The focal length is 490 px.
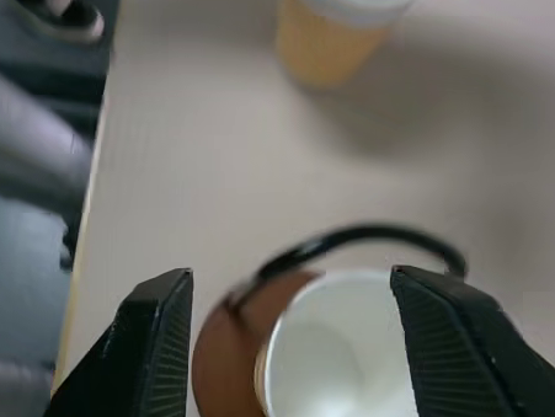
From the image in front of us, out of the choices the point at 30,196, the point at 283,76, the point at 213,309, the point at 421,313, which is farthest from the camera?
the point at 30,196

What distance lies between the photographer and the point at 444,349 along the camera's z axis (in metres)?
0.079

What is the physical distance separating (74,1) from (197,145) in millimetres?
928

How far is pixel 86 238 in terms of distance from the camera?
245 millimetres

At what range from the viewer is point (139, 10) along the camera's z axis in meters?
0.290

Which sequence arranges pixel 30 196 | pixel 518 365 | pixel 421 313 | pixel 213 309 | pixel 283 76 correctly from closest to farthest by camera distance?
pixel 518 365, pixel 421 313, pixel 213 309, pixel 283 76, pixel 30 196

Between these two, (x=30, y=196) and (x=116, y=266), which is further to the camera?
(x=30, y=196)

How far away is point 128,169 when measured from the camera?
261mm

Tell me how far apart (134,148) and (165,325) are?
0.207m

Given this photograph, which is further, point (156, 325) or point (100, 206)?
point (100, 206)

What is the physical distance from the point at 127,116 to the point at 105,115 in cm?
1.2

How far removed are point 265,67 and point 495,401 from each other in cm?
26.1

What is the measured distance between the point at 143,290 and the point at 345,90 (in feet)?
0.812

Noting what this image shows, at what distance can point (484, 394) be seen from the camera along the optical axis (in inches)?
2.66

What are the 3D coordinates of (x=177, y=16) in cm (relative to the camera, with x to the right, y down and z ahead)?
(-6.0, -11.6, 29.5)

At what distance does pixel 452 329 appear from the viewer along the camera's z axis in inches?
3.01

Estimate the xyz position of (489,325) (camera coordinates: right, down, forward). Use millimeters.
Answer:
(31, 17, 74)

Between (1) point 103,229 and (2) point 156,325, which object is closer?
(2) point 156,325

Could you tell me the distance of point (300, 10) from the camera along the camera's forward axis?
0.811 feet

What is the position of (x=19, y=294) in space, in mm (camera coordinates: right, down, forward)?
(-494, 165, 888)

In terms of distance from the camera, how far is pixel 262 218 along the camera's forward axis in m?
0.270

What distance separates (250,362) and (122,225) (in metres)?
0.097

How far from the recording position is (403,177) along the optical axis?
0.298 m
